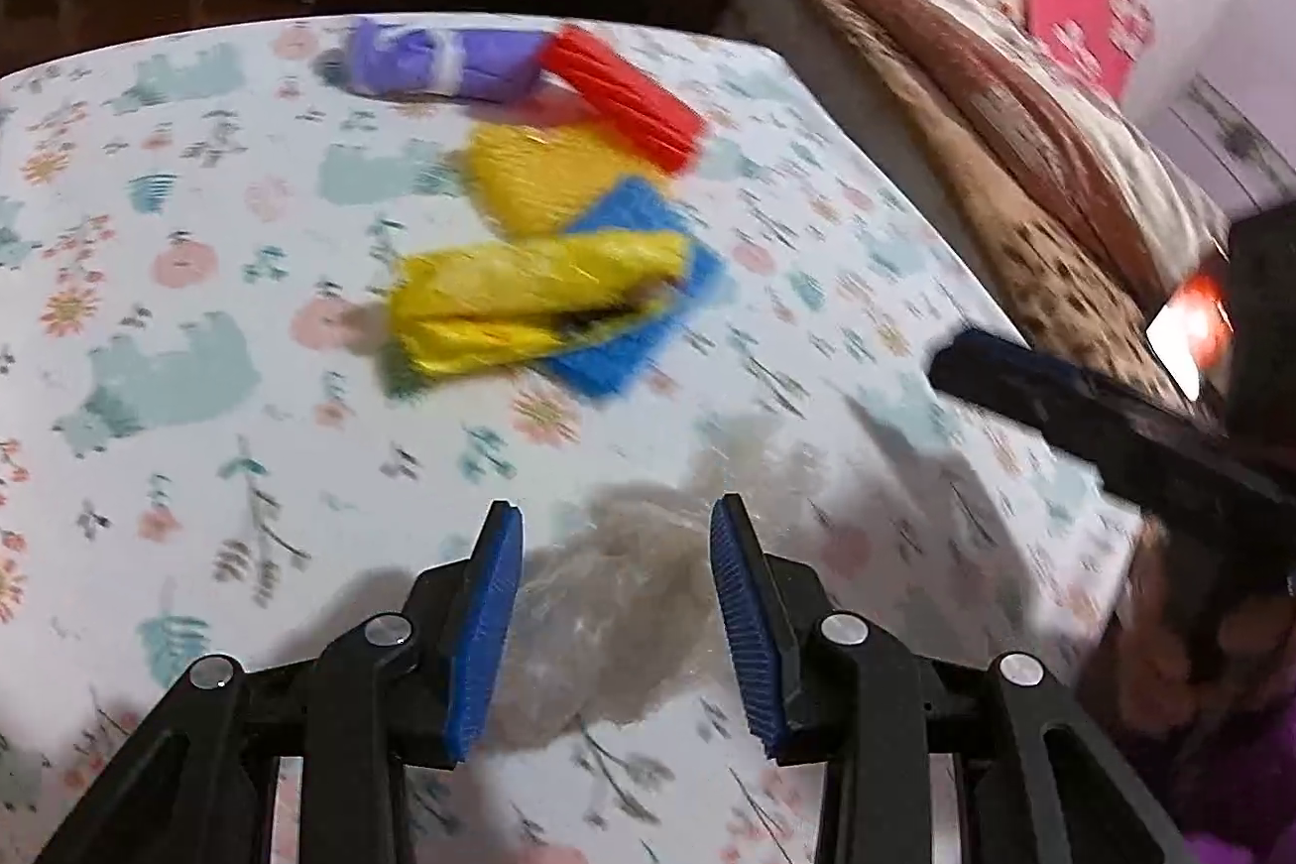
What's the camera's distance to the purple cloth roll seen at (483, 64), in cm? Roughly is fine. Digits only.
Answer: 25
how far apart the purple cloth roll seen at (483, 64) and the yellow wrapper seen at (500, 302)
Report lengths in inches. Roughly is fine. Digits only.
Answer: 6
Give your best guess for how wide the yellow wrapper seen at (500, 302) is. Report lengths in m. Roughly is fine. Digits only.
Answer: 0.03
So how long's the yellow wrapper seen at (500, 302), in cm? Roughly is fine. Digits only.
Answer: 9
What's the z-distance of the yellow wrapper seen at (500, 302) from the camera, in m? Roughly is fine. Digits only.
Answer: 0.17
